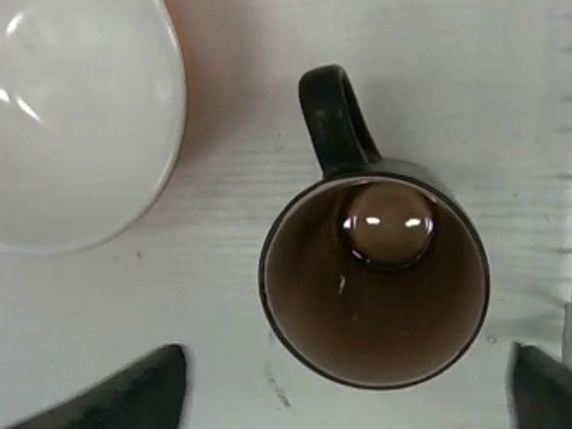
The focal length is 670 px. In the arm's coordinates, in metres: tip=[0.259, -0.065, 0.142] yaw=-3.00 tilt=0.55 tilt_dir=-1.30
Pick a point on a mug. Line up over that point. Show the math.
Mug: pixel (375, 282)
Where the gripper would land: (380, 246)
Gap right in the picture ≈ -0.002 m
Gap up in the picture ≈ -0.012 m
Picture right, in the arm's axes = (cos(yaw), sin(yaw)) = (cos(-3.00), sin(-3.00)) = (-0.990, -0.141)
Picture up, in the arm's axes = (-sin(yaw), cos(yaw)) = (0.141, -0.990)
Move = gap right × picture right + gap up × picture up = -0.002 × (-0.990, -0.141) + (-0.012) × (0.141, -0.990) = (0.000, 0.012) m
New position = tip + move = (0.259, -0.065) + (0.000, 0.012) = (0.259, -0.053) m
Length of the move = √(0.000² + 0.012²) = 0.012 m
Lined up before the move (within 0.02 m)? 0.012 < 0.02, so yes
